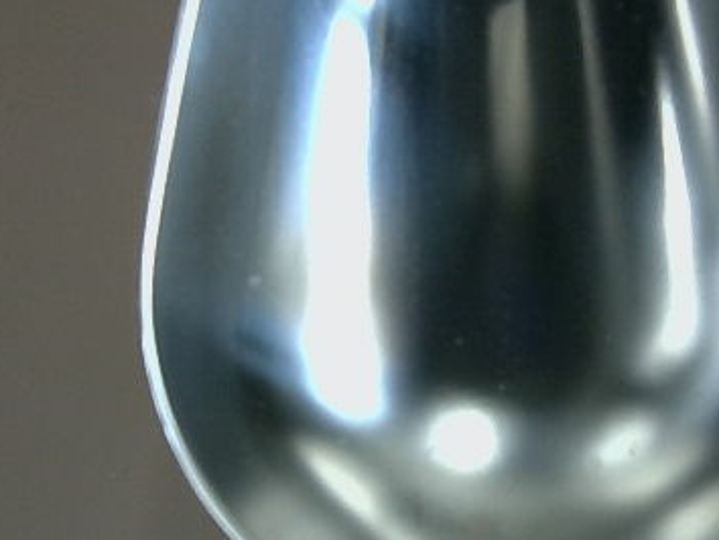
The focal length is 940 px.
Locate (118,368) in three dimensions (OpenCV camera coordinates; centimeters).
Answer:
(-8.4, 3.5, 33.3)

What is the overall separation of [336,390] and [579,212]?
44 millimetres

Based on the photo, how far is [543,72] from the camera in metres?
0.142

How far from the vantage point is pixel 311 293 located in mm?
132

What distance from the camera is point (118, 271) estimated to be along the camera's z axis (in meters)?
0.334

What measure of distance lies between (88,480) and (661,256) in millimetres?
255

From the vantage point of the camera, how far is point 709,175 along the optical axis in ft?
0.446

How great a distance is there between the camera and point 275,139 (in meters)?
0.135

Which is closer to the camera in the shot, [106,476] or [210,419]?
[210,419]

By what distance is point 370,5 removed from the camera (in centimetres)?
14.2

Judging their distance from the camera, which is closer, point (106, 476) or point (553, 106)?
point (553, 106)

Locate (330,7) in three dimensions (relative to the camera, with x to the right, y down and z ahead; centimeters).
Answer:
(-0.4, -3.8, 14.0)

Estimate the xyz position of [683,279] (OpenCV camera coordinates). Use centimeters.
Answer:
(4.6, 0.1, 13.1)

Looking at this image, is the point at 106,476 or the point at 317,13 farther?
the point at 106,476

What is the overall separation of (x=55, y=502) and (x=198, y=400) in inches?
9.29

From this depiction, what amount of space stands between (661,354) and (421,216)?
0.130 ft

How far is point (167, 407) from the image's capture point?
12.2cm

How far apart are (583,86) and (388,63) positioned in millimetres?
29

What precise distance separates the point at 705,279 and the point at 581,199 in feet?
0.069

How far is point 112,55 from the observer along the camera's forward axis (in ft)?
1.104

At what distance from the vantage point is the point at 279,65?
0.137 m
